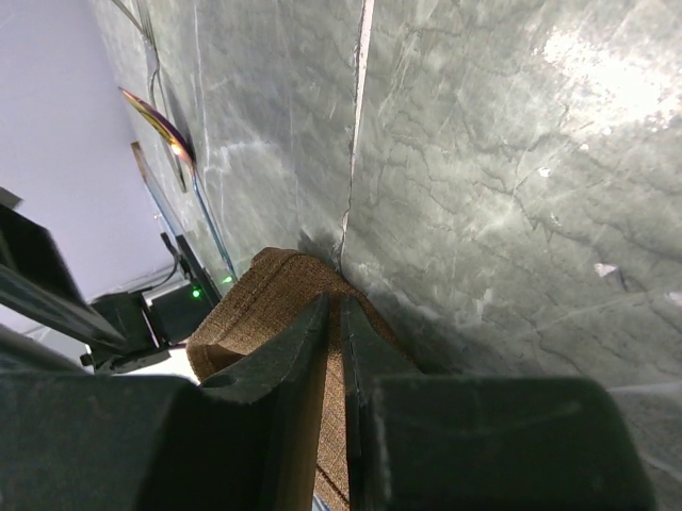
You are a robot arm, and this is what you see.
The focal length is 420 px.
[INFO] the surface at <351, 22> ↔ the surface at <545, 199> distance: 6 cm
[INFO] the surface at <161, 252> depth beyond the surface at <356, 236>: 66 cm
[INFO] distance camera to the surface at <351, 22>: 10 cm
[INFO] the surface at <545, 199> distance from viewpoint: 7 cm
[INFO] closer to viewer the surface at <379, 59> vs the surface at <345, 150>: the surface at <379, 59>
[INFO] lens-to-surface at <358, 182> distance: 12 cm
